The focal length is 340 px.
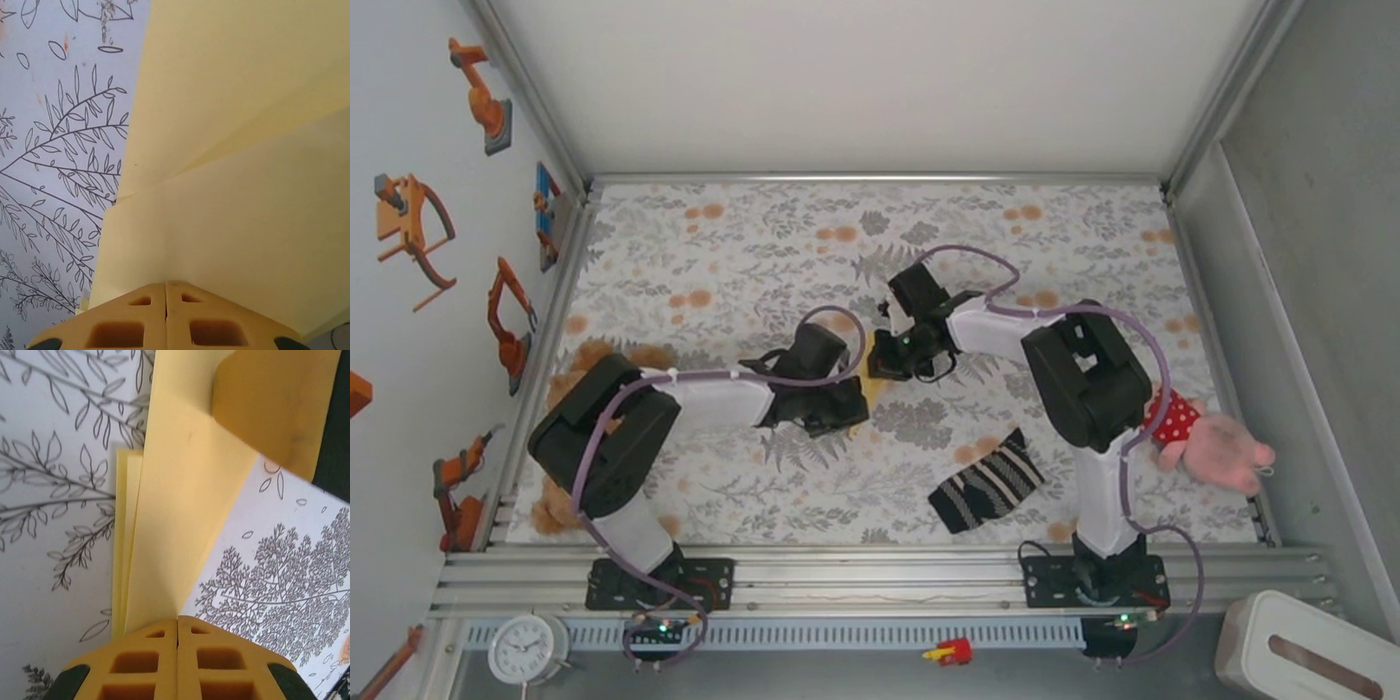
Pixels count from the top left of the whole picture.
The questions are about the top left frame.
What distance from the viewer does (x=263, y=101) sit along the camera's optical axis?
0.213 ft

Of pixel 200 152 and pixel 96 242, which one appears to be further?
pixel 96 242

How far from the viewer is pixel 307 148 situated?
2.45 inches

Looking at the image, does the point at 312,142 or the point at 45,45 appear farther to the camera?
the point at 45,45

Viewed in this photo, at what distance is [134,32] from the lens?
0.077 meters

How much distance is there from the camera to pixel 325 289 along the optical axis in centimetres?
6.8

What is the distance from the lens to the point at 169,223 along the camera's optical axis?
8.4 cm

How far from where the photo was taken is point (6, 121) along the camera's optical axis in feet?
0.370

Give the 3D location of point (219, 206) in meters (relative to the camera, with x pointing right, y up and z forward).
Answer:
(0.010, -0.007, 0.075)

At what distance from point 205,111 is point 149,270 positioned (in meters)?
0.046

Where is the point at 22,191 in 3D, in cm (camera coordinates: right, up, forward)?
(-5.4, -0.6, 11.9)

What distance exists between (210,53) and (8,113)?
76 mm

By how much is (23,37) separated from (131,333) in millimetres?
86

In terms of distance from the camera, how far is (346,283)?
6.5cm

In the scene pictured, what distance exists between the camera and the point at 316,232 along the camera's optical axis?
0.065 metres

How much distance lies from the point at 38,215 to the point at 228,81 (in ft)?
0.273
